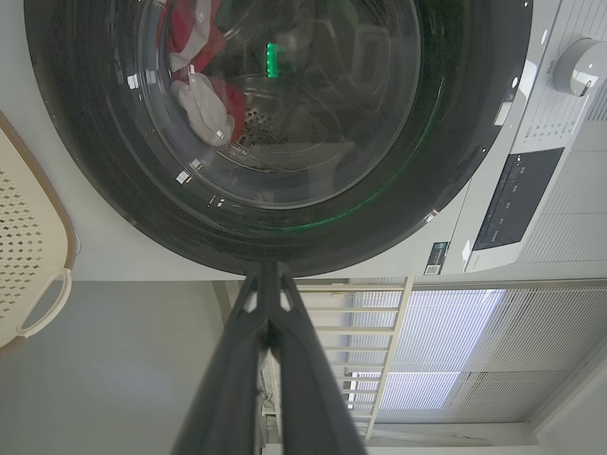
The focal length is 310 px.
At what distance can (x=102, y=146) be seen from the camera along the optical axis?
31.3 cm

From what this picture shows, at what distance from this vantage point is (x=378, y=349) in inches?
71.64

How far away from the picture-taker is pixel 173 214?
36.9 cm

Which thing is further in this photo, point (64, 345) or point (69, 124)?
point (64, 345)

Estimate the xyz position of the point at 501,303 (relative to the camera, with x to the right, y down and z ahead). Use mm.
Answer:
(1046, 401, 1747)

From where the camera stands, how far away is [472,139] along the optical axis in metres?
0.324

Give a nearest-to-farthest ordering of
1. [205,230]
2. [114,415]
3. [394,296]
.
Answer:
[205,230]
[114,415]
[394,296]

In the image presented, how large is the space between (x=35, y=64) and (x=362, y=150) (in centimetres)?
37.5

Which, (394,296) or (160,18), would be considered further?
(394,296)

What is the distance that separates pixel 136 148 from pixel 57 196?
183mm

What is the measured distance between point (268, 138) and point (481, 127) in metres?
0.279

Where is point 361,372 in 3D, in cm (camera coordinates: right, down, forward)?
(34.9, 89.0, 195.3)

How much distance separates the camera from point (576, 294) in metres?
1.707

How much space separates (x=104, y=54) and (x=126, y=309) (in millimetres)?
691

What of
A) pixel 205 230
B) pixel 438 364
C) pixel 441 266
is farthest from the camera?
pixel 438 364

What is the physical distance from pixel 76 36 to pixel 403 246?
0.451 m

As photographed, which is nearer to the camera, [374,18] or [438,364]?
[374,18]

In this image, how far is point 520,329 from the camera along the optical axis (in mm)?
1881

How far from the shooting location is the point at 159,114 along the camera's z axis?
0.349 metres

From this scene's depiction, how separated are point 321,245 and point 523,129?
0.262m

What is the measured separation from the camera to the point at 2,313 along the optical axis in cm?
34.1

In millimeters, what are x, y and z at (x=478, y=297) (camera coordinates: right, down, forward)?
(913, 371, 1726)

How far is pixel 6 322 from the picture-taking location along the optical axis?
13.08 inches
